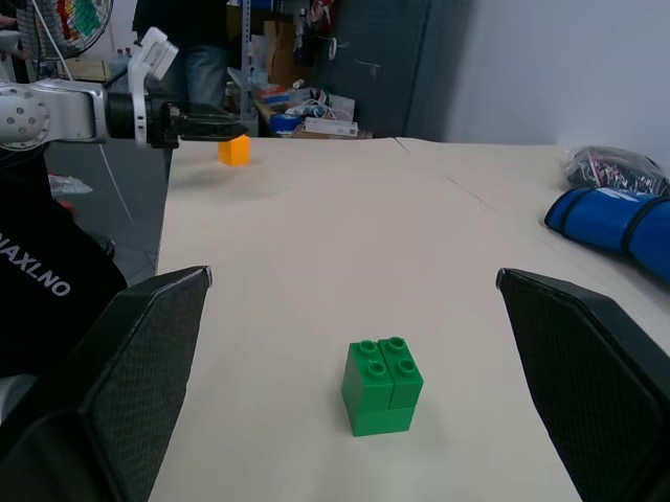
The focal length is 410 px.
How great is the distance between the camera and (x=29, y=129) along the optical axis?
37.5cm

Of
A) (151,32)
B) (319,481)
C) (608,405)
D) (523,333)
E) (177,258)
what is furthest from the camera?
(151,32)

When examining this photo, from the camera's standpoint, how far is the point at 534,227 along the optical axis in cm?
48.2

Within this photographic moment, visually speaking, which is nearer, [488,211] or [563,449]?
[563,449]

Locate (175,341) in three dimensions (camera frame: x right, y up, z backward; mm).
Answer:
(-30, -18, -79)

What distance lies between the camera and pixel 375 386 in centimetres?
19.9

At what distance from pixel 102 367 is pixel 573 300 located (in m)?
0.078

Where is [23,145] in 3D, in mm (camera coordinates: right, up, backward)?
(-284, 97, -379)

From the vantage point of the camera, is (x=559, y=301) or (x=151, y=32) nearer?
(x=559, y=301)

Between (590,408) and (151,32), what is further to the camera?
(151,32)

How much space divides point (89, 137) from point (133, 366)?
1.429 ft

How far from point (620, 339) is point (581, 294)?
0.040ft

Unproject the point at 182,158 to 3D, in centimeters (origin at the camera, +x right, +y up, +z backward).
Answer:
(-20.0, 12.5, -56.1)

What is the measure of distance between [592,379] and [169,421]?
0.073 metres

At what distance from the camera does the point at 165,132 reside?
436 mm

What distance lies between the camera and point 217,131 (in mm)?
455

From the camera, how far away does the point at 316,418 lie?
224 millimetres

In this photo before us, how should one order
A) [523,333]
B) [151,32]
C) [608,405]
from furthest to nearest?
[151,32] > [523,333] > [608,405]

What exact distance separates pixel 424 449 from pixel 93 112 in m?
0.424

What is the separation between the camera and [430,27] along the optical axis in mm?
1097

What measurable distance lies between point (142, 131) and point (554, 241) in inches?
18.02

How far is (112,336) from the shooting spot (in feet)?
0.206

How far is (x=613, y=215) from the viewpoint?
16.66 inches
